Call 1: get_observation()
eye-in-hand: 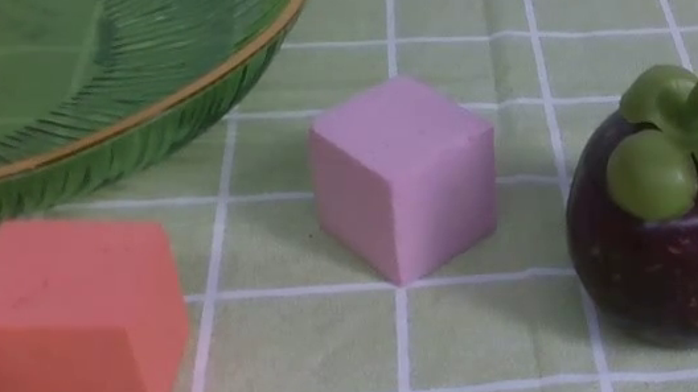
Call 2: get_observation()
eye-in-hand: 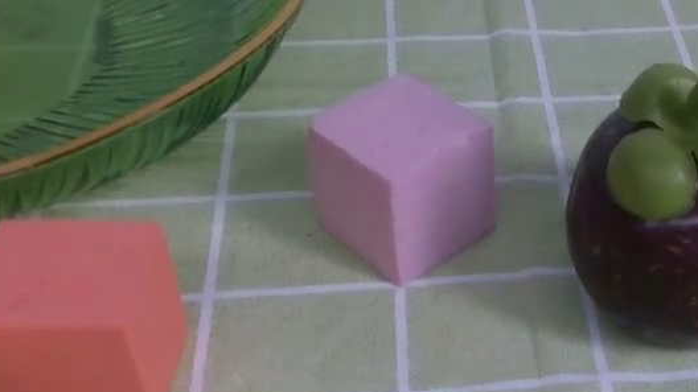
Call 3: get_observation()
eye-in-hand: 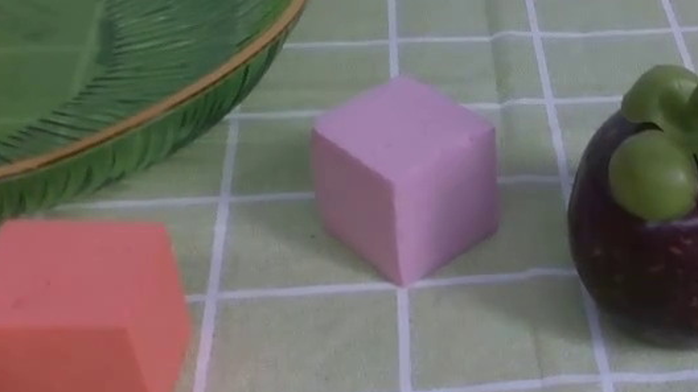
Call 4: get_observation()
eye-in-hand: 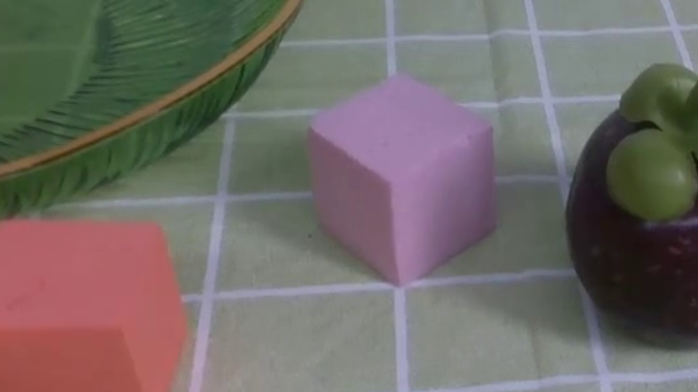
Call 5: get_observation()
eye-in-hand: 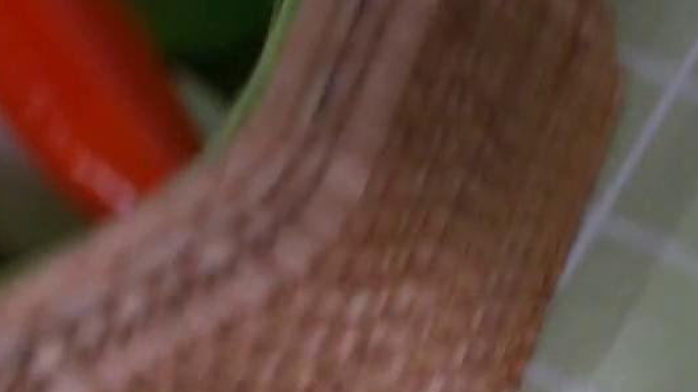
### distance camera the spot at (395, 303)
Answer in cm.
21

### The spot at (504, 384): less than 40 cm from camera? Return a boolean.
true

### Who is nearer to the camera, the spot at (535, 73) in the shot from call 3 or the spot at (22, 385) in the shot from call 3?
spot at (22, 385) in the shot from call 3

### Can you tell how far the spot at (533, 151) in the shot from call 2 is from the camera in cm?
35

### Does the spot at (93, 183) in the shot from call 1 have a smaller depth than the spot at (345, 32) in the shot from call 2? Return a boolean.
true

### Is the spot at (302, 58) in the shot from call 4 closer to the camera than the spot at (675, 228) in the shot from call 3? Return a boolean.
false

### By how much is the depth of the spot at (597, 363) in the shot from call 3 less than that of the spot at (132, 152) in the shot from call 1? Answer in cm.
4

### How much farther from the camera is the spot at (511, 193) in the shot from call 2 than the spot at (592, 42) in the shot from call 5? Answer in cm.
6

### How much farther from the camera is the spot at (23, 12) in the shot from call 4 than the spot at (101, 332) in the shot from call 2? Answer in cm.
17

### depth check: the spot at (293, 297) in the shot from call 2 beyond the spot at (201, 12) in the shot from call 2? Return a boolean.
false

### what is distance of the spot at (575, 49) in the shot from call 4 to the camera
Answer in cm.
39

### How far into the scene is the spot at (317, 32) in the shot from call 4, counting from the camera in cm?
41

